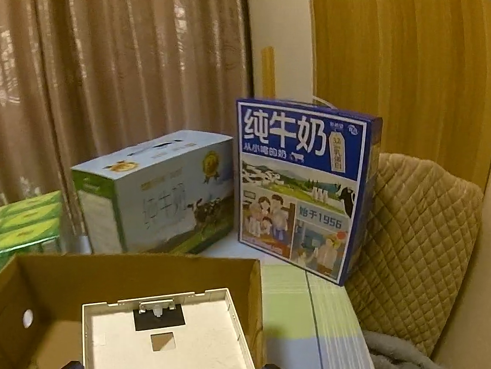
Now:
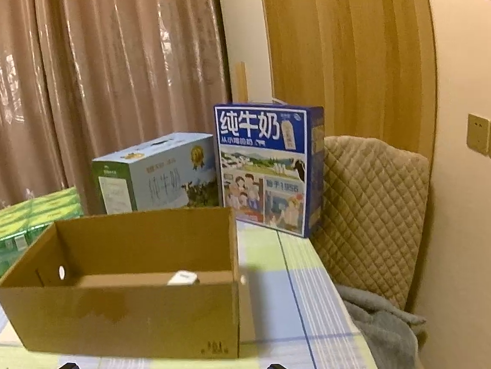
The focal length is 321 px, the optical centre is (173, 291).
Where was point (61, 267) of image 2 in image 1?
[27, 311]
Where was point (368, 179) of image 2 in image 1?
[418, 210]
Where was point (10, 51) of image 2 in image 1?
[6, 26]
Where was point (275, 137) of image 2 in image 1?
[319, 152]
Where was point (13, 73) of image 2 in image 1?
[8, 50]
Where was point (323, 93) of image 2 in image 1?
[376, 99]
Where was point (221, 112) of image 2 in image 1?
[246, 109]
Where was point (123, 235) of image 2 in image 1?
[103, 281]
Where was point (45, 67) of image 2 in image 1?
[43, 43]
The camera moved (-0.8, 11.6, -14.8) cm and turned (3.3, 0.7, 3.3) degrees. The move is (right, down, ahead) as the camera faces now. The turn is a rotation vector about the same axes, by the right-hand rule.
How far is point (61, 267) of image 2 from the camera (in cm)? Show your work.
Same point in image 1: (27, 311)
Lens distortion: too large to triangulate
Depth by eye: about 59.6 cm
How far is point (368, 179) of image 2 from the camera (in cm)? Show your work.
Same point in image 1: (418, 210)
Lens distortion: too large to triangulate
Depth by eye: about 64.9 cm
